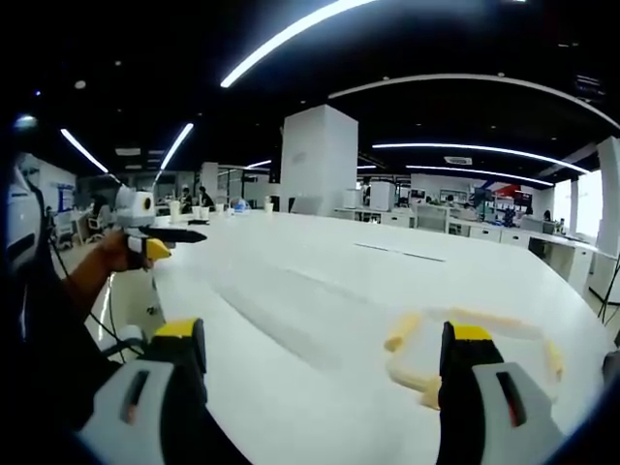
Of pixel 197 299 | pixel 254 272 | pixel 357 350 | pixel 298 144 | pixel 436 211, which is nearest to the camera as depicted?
pixel 357 350

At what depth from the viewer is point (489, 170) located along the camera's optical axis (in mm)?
4277

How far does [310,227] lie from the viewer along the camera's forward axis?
1.00 m

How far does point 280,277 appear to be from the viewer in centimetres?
36.2

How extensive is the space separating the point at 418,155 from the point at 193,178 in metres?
6.63

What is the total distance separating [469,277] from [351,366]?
1.189ft

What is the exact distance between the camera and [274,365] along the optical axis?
0.15m

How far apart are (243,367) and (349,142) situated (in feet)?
12.93

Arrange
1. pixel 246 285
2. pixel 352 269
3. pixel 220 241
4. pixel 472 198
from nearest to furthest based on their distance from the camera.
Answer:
pixel 246 285, pixel 352 269, pixel 220 241, pixel 472 198

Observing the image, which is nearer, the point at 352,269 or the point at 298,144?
the point at 352,269

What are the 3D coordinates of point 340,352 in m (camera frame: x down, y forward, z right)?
(0.115, 0.177, 0.020)

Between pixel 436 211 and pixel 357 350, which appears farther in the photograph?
pixel 436 211

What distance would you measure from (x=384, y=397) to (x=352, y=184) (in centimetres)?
382.8

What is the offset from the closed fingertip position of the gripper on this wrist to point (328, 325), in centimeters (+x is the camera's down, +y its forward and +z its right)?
(5.1, 9.8, -0.2)

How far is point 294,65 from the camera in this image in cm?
203.6

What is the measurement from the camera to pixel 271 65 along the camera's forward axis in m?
2.00

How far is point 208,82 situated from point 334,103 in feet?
7.23

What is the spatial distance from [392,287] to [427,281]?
0.09 metres

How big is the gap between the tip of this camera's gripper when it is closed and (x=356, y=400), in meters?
0.07

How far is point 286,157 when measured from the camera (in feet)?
11.89

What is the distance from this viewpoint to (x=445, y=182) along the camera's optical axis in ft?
16.63

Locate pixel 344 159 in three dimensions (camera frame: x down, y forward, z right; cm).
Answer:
(-137.0, 350.1, 43.0)

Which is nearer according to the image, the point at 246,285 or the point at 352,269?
the point at 246,285

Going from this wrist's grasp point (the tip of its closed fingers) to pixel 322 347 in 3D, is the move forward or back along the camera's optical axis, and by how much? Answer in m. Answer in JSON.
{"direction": "forward", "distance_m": 0.056}

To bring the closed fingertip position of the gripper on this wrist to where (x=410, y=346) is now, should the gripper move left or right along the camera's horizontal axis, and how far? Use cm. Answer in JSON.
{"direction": "right", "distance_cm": 8.2}

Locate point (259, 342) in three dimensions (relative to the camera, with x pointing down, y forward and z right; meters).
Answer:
(0.111, 0.183, -0.063)

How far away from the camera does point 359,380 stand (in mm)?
139
